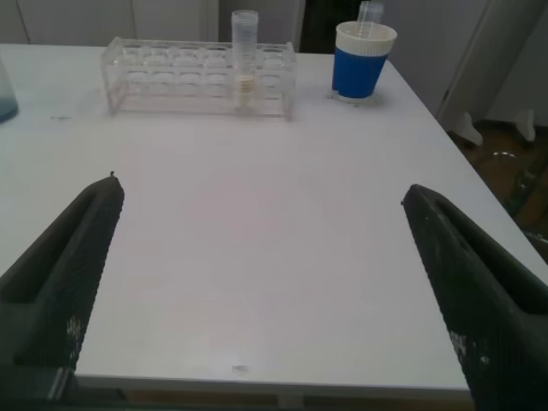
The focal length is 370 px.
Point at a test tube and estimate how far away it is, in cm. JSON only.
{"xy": [247, 22], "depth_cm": 42.9}
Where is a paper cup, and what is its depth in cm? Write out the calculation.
Position in the image: (361, 53)
Endpoints: (335, 60), (383, 64)
Size in the image = sqrt((383 - 335)^2 + (64 - 60)^2) = 48 px
Real size ≈ 6.2 cm
Depth = focal length * real size / size in the image = 370 * 6.2 / 48 = 47.8 cm
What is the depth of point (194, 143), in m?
0.435
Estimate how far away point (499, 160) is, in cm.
160.0
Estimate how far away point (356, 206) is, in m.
0.360
